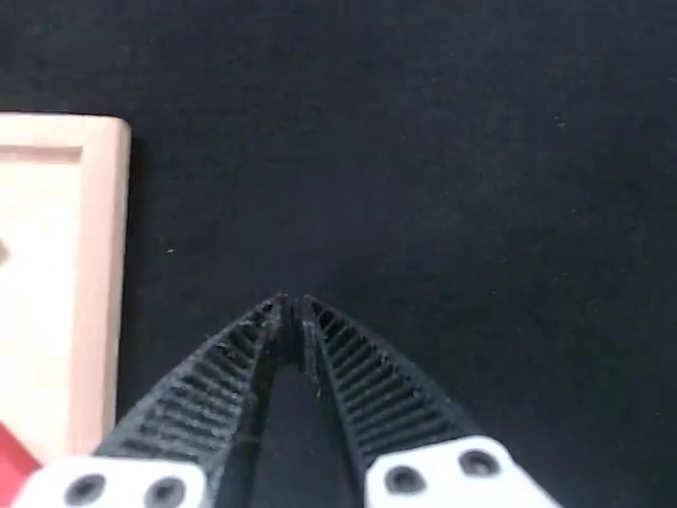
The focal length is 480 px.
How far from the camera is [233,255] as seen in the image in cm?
15.0

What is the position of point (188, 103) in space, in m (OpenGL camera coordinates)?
(-0.046, 0.046, -0.154)

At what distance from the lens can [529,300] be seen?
6.00 inches

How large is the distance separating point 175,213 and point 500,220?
0.339 ft

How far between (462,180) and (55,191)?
127 mm

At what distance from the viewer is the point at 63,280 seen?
0.14 metres

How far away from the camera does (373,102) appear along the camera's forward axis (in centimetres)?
15.7

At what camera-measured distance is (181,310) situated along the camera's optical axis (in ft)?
0.48

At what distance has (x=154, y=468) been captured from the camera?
0.08 meters

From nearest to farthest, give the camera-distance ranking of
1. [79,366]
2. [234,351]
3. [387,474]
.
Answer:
[387,474] → [234,351] → [79,366]

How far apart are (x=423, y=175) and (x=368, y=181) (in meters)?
0.02

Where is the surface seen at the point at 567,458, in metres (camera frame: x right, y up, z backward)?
(0.072, -0.065, -0.148)

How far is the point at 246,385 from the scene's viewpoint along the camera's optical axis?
0.10 m

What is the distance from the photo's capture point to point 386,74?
15.8 centimetres

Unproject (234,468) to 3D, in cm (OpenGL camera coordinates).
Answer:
(-1.7, -3.9, -8.5)

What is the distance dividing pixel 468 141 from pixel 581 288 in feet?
0.19

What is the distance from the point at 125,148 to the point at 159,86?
0.02m

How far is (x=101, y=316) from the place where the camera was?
14.2 cm

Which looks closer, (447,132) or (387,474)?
(387,474)

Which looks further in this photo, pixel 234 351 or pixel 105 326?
pixel 105 326

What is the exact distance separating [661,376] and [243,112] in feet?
0.52

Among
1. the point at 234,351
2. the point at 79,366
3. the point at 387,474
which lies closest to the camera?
the point at 387,474
